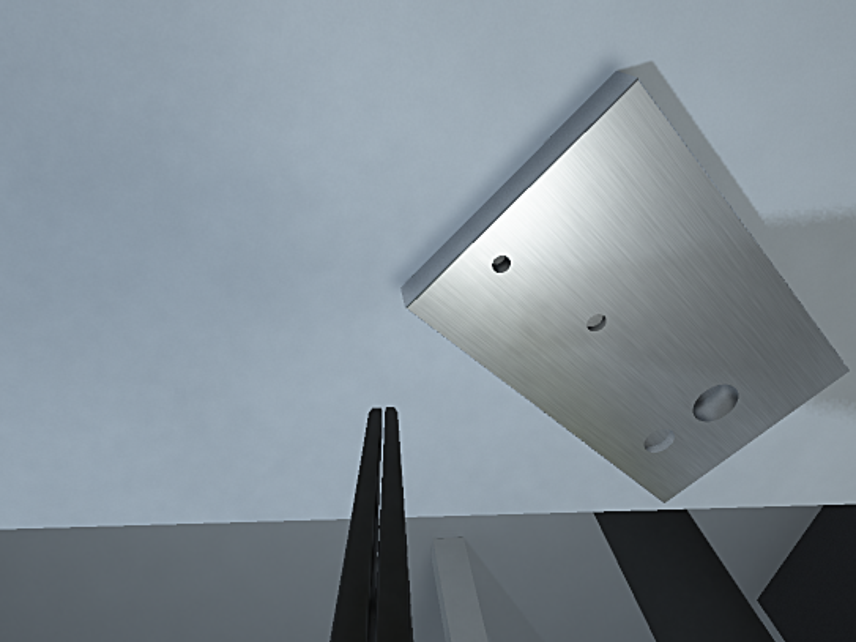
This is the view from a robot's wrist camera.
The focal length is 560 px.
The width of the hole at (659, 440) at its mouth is 1.4 centimetres.
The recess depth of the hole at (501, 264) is 0.7 centimetres.
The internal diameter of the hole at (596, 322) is 0.7 centimetres.
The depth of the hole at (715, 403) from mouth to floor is 1.2 centimetres.
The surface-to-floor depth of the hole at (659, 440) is 0.4 centimetres.
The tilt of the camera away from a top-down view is 33°.
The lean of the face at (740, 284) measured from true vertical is 90°.
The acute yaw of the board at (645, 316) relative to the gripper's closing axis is 45°.
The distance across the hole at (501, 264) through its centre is 0.6 centimetres.
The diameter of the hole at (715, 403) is 2.0 centimetres.
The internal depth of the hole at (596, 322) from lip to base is 0.3 centimetres.
